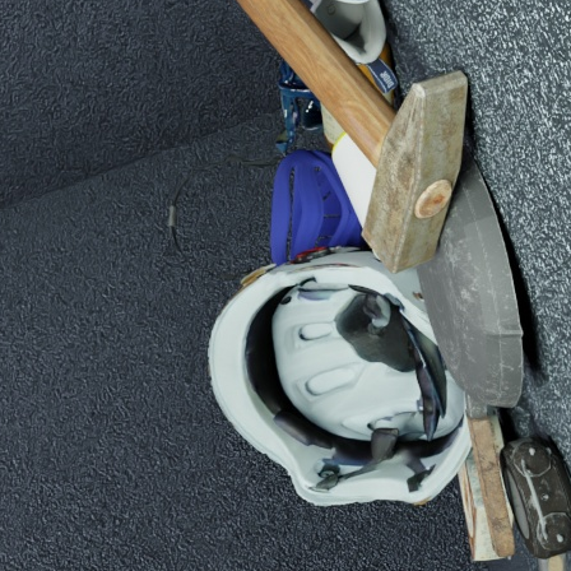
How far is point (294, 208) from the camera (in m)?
1.148
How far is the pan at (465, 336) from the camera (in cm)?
88.3
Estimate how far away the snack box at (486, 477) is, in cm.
116.6
